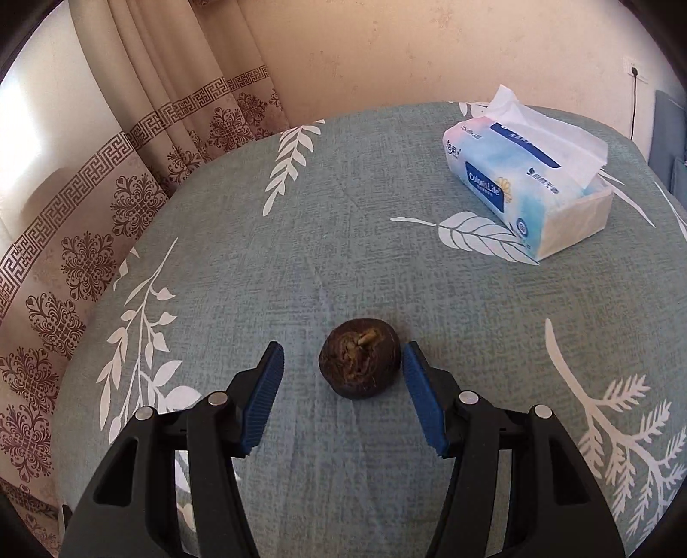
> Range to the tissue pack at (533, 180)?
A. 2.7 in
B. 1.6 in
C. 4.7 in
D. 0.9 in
C. 4.7 in
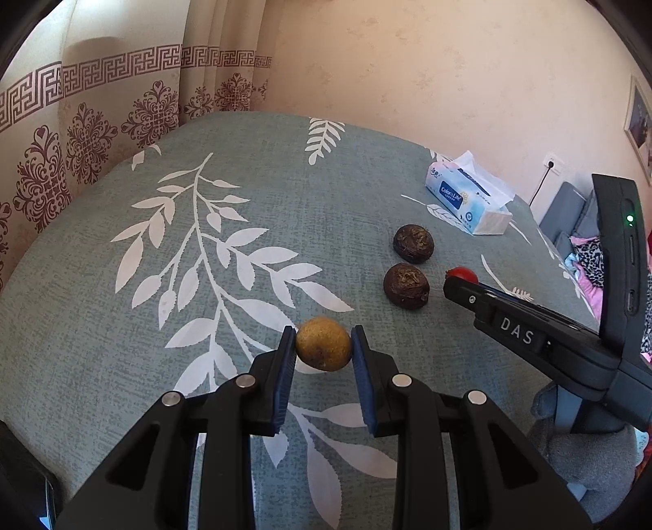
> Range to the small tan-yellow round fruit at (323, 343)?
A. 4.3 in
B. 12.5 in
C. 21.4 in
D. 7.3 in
A. 4.3 in
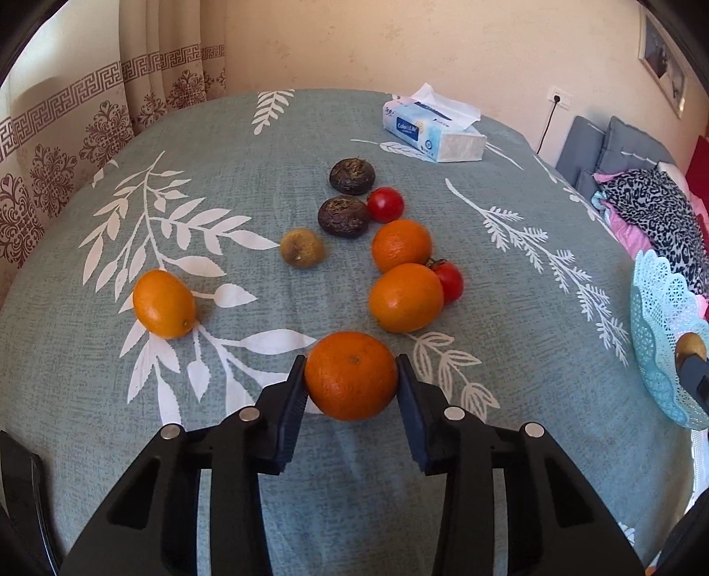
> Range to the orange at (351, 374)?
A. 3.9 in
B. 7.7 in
A. 3.9 in
